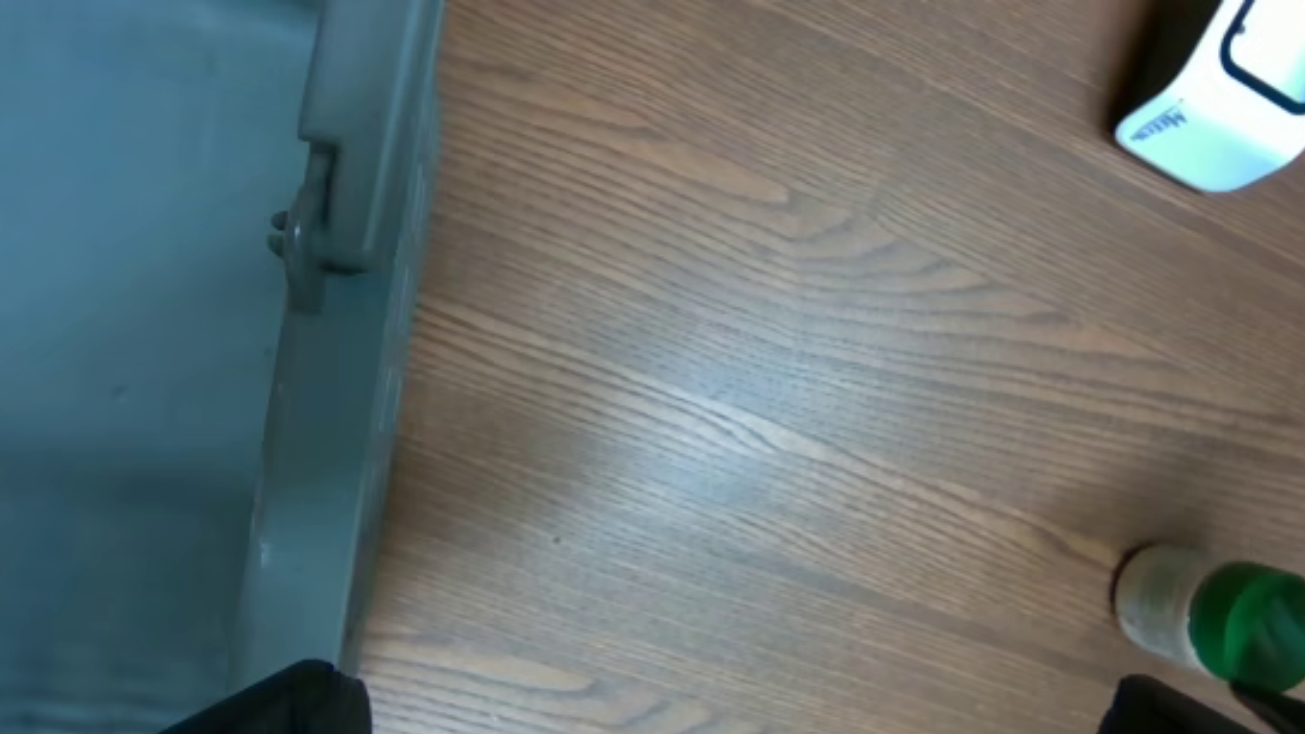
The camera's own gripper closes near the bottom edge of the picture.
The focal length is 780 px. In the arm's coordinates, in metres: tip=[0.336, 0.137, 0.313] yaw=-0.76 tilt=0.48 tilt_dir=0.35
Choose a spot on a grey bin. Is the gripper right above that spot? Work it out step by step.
Grey bin: at (183, 361)
Where the gripper would land: (584, 481)
Offset right in the image ~ -0.185 m
Offset up in the image ~ 0.057 m
Image right, in the arm's axes = (cos(yaw), sin(yaw)) = (cos(-0.76), sin(-0.76)) = (0.725, -0.689)
Image up, in the arm's axes = (-sin(yaw), cos(yaw)) = (0.689, 0.725)
Move = offset right * image right + offset up * image up = -0.185 * (0.725, -0.689) + 0.057 * (0.689, 0.725) = (-0.095, 0.169) m
Target = tip + move = (0.336, 0.137) + (-0.095, 0.169) = (0.241, 0.306) m
Distance to move = sqrt((-0.095)**2 + 0.169**2) = 0.194 m
Lined up (within 0.02 m)? 0.194 >= 0.02, so no
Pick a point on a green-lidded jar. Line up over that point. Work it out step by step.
Green-lidded jar: at (1229, 620)
Where the gripper would land: (584, 481)
Offset right in the image ~ 0.323 m
Offset up in the image ~ -0.067 m
Image right, in the arm's axes = (cos(yaw), sin(yaw)) = (cos(-0.76), sin(-0.76)) = (0.725, -0.689)
Image up, in the arm's axes = (-sin(yaw), cos(yaw)) = (0.689, 0.725)
Move = offset right * image right + offset up * image up = 0.323 * (0.725, -0.689) + (-0.067) * (0.689, 0.725) = (0.188, -0.271) m
Target = tip + move = (0.336, 0.137) + (0.188, -0.271) = (0.524, -0.134) m
Distance to move = sqrt(0.188**2 + (-0.271)**2) = 0.330 m
Lined up before the move (within 0.02 m)? 0.330 >= 0.02, so no
